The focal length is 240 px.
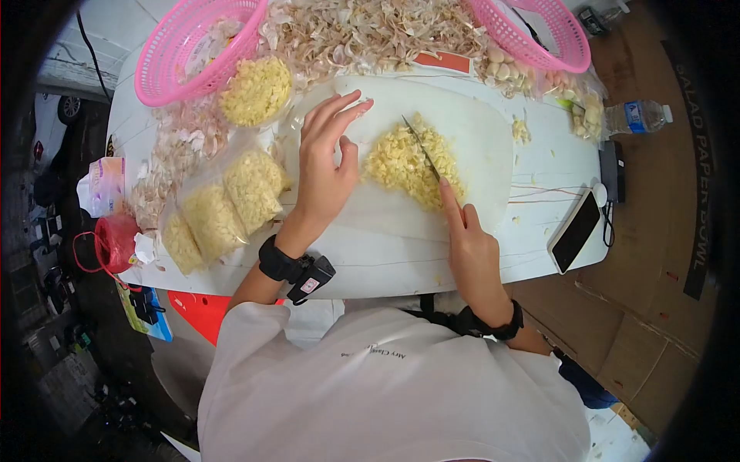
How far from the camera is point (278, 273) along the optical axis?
0.260 m

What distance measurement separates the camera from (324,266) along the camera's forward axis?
0.292 m

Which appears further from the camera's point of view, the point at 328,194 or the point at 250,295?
the point at 250,295

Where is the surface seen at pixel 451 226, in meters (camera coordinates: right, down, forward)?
(0.098, -0.005, 0.253)

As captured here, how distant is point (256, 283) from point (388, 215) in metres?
0.194

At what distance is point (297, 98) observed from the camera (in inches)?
11.05

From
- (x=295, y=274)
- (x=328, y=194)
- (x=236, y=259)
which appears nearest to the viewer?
(x=328, y=194)

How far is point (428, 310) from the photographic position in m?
0.360

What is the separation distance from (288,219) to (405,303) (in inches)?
9.43

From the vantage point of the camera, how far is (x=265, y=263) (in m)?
0.256

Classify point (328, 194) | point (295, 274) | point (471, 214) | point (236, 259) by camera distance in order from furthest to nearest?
point (236, 259), point (295, 274), point (471, 214), point (328, 194)

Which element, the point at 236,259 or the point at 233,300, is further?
the point at 236,259

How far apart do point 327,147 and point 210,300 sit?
61.9 centimetres

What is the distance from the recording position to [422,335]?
0.846 ft

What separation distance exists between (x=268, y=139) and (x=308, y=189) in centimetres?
12.5

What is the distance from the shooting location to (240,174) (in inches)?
10.12

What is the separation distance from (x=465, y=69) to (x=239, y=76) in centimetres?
30.7

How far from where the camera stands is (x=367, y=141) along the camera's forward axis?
0.290 m

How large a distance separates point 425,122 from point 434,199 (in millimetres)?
102

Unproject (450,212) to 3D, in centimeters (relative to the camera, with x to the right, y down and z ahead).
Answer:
(9.7, -2.1, 25.3)

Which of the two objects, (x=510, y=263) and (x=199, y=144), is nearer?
(x=199, y=144)

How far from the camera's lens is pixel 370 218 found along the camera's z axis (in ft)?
1.004

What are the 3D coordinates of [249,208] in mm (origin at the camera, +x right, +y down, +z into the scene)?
(-140, -28, 266)
